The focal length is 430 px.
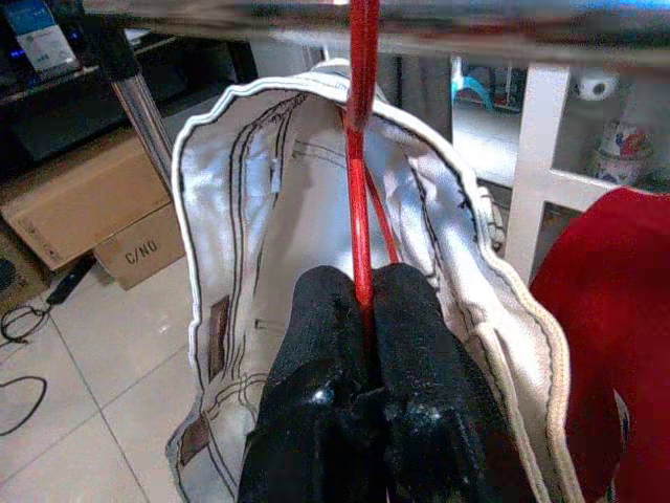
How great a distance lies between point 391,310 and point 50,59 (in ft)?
4.584

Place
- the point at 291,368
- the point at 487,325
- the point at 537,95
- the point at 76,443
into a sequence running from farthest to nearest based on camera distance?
the point at 76,443
the point at 537,95
the point at 487,325
the point at 291,368

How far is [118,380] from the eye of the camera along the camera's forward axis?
1091 millimetres

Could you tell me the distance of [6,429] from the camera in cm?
103.5

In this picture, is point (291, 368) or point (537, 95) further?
point (537, 95)

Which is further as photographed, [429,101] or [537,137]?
[429,101]

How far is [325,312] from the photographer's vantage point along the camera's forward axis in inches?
2.94

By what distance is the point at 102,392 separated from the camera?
107.4cm

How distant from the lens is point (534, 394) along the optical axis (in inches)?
3.35

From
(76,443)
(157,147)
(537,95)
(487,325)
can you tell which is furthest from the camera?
(76,443)

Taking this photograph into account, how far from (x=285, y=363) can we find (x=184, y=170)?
91 millimetres

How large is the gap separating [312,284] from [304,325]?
0.014m

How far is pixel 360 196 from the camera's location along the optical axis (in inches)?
3.87

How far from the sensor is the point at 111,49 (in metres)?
0.334

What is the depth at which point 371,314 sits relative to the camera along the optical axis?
0.267 ft

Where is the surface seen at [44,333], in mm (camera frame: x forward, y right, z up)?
(1271, -888, -256)

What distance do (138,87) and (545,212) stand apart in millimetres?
670

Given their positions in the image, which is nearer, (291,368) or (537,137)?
(291,368)

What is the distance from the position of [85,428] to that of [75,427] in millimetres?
27

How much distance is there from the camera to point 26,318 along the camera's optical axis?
1.344 metres

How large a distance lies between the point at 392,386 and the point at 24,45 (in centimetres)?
139.8

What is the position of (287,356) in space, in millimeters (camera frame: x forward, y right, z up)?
(68, -8, -17)

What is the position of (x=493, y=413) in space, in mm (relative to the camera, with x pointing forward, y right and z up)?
(61, 22, -24)
